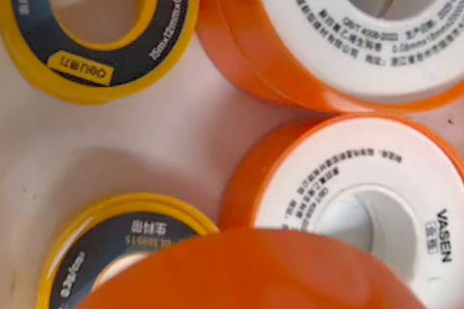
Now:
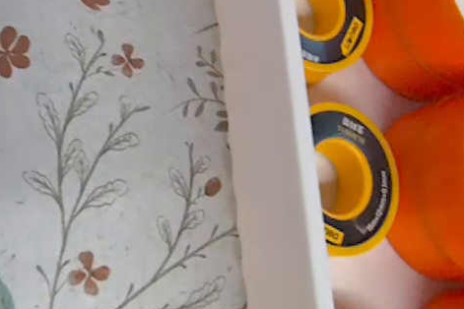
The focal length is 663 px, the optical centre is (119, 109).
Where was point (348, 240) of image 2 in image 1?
[119, 76]
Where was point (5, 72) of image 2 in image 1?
out of view
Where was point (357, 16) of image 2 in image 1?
out of view
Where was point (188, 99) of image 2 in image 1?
out of view
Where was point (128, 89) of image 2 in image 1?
out of view
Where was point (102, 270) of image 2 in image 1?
out of view
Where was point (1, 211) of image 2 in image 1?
out of view
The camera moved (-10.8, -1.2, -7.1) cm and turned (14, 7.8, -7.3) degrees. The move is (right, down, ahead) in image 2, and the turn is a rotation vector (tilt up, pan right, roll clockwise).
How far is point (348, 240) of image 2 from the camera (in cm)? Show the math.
In image 1: (119, 76)
Lens distortion: small, but non-square pixels can throw off triangulation
Depth by eye ≈ 24.3 cm
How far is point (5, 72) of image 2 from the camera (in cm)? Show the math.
In image 1: out of view, so can't triangulate
Depth by eye ≈ 23.3 cm
